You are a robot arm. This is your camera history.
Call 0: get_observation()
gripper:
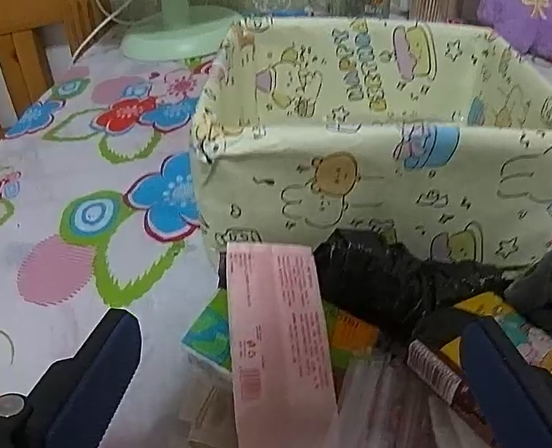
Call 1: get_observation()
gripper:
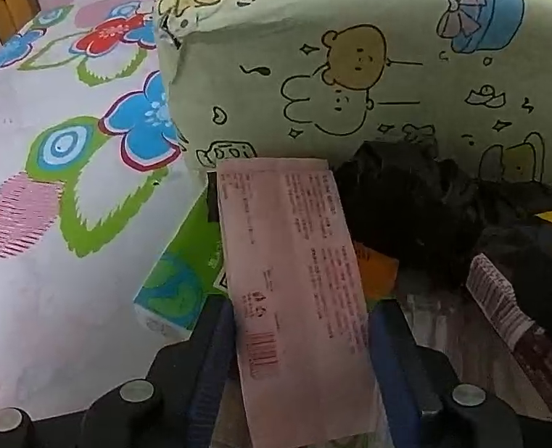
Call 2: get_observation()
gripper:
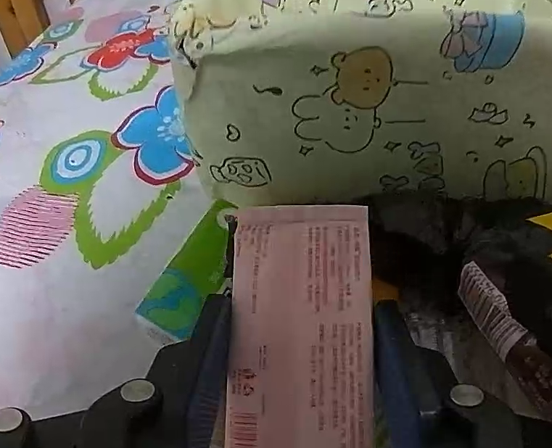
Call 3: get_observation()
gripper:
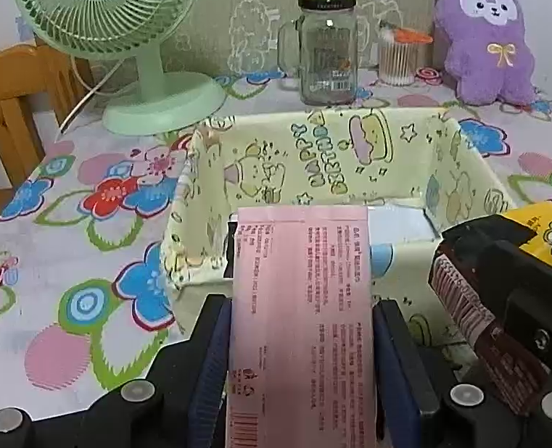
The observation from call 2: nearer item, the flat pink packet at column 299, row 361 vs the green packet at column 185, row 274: flat pink packet
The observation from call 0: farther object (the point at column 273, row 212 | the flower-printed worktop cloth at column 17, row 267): flower-printed worktop cloth at column 17, row 267
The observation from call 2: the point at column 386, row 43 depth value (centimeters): 12.3
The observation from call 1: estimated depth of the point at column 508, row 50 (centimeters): 12.2
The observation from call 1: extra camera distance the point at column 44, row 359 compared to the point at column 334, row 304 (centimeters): 3.4
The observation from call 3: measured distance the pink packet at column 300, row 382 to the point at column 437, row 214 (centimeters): 26.6
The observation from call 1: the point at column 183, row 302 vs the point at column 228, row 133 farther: point at column 228, row 133
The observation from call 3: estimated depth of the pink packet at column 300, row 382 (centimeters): 10.9
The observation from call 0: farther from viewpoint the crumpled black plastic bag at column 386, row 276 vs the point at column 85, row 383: crumpled black plastic bag at column 386, row 276
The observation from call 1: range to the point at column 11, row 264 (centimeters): 19.1
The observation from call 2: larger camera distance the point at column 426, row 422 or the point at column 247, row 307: point at column 247, row 307
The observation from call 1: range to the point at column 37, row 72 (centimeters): 31.0
